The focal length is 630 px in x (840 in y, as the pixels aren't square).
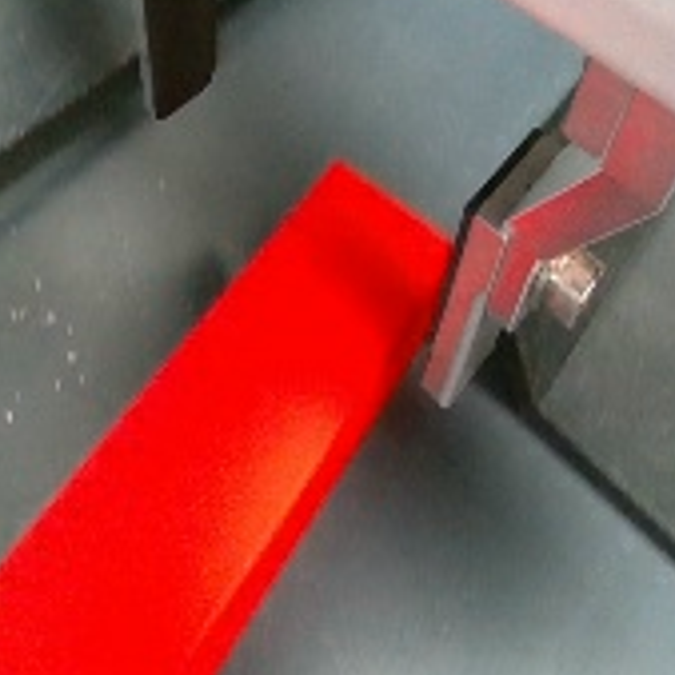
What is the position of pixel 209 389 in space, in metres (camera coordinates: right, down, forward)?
(-0.028, 0.008, 0.134)

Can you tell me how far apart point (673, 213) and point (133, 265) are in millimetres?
160

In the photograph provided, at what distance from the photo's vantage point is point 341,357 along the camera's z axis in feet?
0.465

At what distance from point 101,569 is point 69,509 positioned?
1.2 centimetres

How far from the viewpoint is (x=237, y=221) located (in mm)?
187

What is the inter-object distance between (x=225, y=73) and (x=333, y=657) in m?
0.152

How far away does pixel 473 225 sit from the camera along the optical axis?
118 mm

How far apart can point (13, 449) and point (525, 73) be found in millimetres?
195

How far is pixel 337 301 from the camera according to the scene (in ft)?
0.488

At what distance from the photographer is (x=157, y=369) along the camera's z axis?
0.528 ft

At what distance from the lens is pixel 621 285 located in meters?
0.183

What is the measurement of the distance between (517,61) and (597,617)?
15.3cm

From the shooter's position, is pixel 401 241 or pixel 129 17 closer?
pixel 401 241

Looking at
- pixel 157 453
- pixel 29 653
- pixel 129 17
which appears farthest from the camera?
pixel 129 17

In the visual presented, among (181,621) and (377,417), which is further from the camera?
(377,417)

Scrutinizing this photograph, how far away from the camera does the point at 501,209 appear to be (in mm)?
117

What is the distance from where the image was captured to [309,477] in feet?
0.420

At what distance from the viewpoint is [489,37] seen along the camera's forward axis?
24.2cm

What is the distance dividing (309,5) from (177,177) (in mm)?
86

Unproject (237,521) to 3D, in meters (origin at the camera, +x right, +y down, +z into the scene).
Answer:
(-0.020, 0.027, 0.122)

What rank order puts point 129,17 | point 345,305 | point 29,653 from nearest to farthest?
point 29,653
point 345,305
point 129,17

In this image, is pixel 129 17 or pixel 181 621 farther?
pixel 129 17

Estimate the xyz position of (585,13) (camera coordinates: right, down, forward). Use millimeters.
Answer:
(24, -24, 64)
